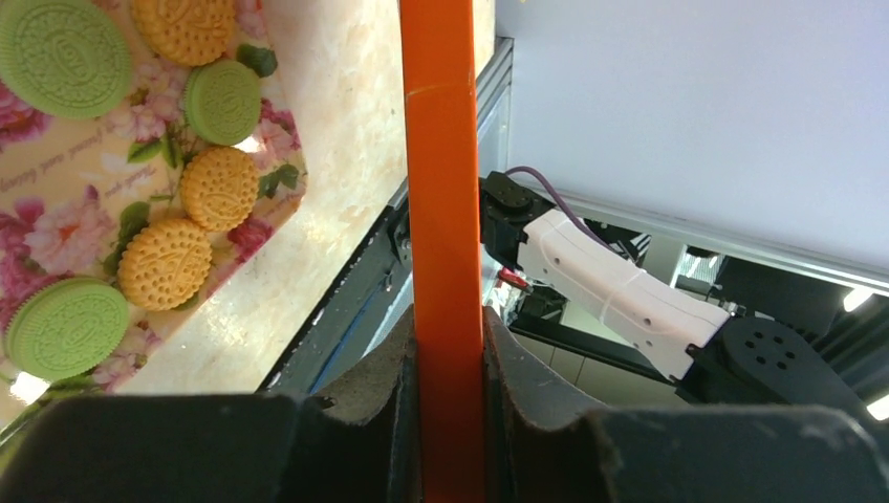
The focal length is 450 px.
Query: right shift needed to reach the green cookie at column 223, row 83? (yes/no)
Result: No.
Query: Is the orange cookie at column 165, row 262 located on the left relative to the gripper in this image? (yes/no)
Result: Yes.
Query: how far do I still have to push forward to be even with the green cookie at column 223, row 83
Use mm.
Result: 132 mm in the pointing direction.
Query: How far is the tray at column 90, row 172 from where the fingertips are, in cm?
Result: Estimated at 16.5 cm.
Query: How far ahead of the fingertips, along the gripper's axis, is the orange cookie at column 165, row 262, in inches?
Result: Approximately 2.3 in.
